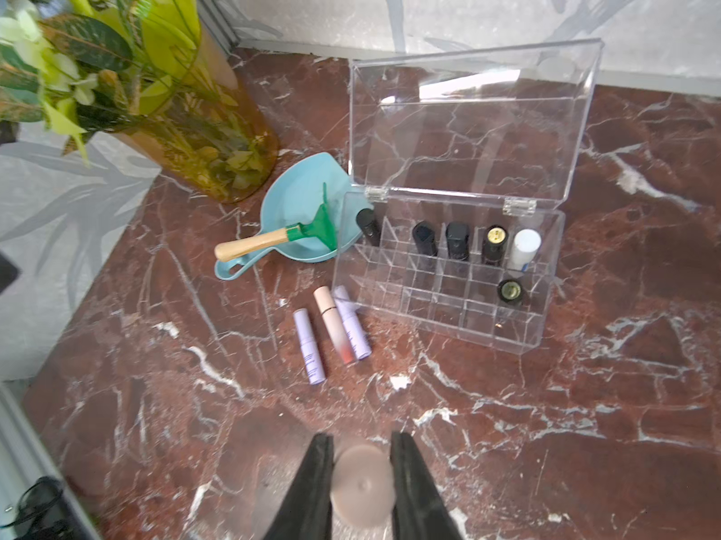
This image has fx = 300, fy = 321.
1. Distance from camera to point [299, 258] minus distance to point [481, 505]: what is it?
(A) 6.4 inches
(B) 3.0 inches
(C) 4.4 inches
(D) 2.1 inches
C
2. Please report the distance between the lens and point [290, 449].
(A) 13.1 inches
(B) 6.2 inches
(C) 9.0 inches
A
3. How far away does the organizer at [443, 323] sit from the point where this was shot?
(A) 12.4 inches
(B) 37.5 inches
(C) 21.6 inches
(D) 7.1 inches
A
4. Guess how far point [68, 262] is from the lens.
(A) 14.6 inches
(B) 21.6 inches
B
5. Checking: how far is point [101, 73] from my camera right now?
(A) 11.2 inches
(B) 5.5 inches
A
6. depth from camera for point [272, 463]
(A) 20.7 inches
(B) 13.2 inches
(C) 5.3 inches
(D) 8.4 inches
B
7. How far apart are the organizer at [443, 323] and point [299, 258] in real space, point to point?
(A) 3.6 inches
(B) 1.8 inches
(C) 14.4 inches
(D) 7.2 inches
D
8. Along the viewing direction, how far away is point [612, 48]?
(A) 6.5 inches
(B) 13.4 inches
B
